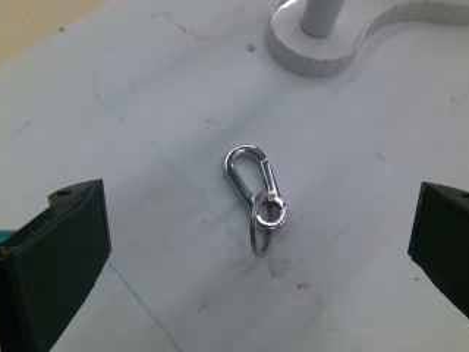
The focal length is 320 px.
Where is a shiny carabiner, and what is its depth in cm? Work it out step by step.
Location: (268, 198)
Endpoints: (241, 145), (271, 234)
Size in pixels = sqrt((271 - 241)^2 + (234 - 145)^2) = 94 px
Actual size: about 5.1 cm
Distance = focal length * actual size / size in pixels = 320 * 5.1 / 94 = 17.4 cm
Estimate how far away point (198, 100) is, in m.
0.189
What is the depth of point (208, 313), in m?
0.148
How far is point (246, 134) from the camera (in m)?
0.182
